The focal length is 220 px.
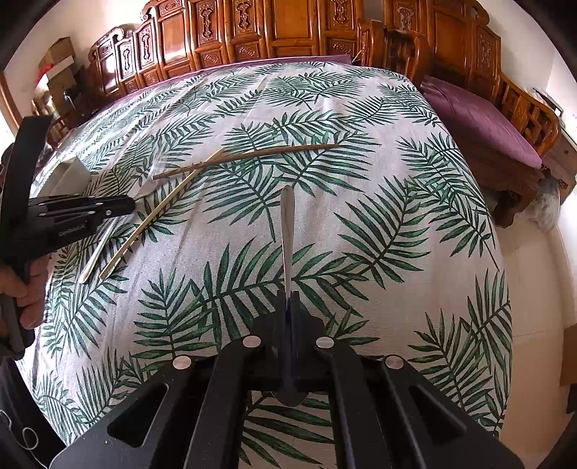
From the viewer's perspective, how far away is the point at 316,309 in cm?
13.7

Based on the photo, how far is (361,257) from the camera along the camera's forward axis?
152 millimetres

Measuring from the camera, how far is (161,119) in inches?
12.45

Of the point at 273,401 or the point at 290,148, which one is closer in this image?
the point at 273,401

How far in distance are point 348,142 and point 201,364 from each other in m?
0.238

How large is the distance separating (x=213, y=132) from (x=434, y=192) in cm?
27.3

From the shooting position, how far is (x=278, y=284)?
14.9 cm

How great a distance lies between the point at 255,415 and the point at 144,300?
0.396 ft

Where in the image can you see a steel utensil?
(287, 231)

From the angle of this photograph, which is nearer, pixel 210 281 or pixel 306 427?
pixel 306 427

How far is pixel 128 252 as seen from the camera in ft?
0.572

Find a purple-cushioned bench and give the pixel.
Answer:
(479, 119)

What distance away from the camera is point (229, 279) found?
153 mm

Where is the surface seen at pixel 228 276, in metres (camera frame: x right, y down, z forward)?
(-0.042, 0.024, 0.154)

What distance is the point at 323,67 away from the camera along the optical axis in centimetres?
37.2

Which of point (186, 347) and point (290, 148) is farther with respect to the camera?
point (290, 148)

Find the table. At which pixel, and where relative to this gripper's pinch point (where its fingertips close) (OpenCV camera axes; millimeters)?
(360, 201), offset (61, -72, 48)

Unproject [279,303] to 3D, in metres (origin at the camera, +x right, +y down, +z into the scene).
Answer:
(-0.004, 0.030, 0.109)

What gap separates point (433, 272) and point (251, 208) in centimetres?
15.6

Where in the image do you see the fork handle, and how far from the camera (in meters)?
(98, 249), 0.180 meters

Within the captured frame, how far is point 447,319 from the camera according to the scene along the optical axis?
121 mm
